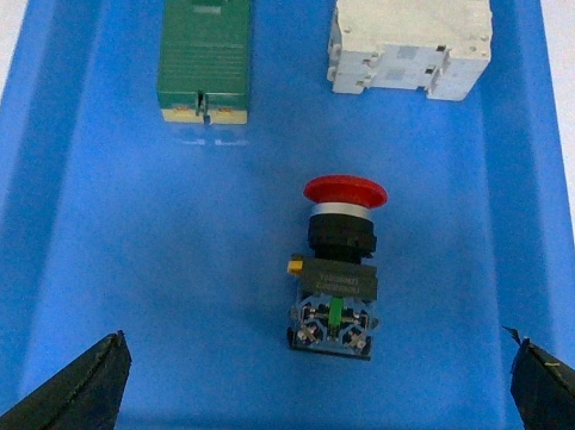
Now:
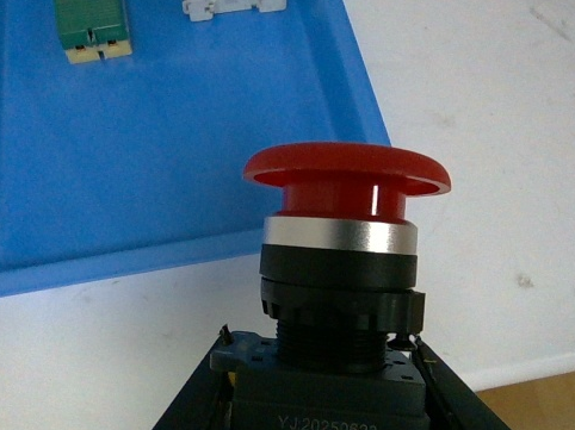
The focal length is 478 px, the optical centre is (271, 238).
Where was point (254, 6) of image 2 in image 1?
[422, 88]
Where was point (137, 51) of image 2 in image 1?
[254, 120]
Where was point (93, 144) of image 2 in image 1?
[172, 249]
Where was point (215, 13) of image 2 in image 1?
[367, 88]
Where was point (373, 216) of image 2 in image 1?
moved
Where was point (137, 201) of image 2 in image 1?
[214, 352]
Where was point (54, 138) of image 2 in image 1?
[123, 228]
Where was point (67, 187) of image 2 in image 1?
[126, 306]
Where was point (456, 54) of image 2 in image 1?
out of view
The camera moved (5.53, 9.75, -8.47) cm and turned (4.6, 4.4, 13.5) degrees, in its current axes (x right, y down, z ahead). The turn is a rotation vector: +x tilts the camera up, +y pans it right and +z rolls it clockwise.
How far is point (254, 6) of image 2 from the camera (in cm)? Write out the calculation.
Same point in image 1: (422, 88)
Lens distortion: small
Without the rotation = (422, 88) rotated by (-4.6, -4.4, -13.5) degrees = (347, 106)
Shift in y = 106 - 6 = 100 px
Pixels from centre = 106 - 238 = -132 px
Depth = (focal length * move down - pixels from centre * move ahead) / shift = (478 * 9.75 - (-132) * (-8.47)) / 100 = (4660.5 - 1118.04) / 100 = 3542.46 / 100 = 35.4 cm
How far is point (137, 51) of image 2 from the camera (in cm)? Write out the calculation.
Same point in image 1: (254, 120)
Lens distortion: small
Without the rotation = (254, 120) rotated by (-4.6, -4.4, -13.5) degrees = (195, 170)
Shift in y = 170 - 51 = 119 px
Pixels from centre = 170 - 238 = -68 px
Depth = (focal length * move down - pixels from centre * move ahead) / shift = (478 * 9.75 - (-68) * (-8.47)) / 119 = (4660.5 - 575.96) / 119 = 4084.54 / 119 = 34.3 cm
